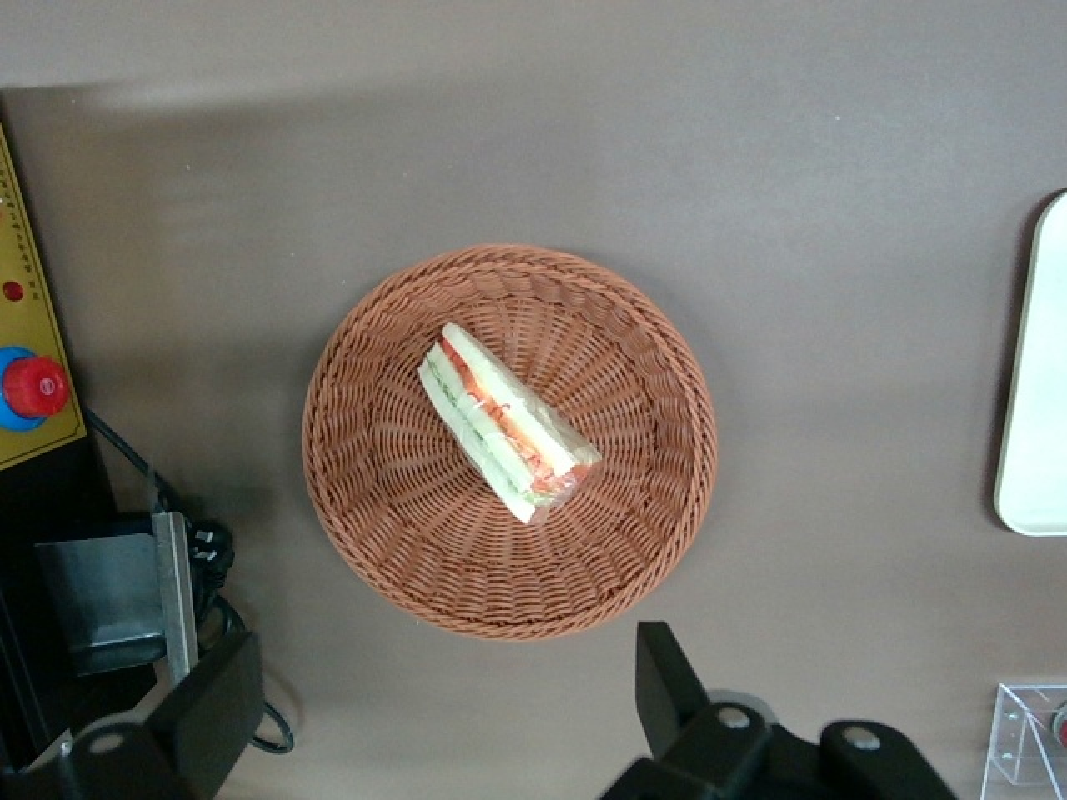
What's the z-distance of the round woven wicker basket seen at x=405, y=509 from the camera?
511 millimeters.
Is the round woven wicker basket seen at x=405, y=509's width bigger than 170 millimeters?
Yes.
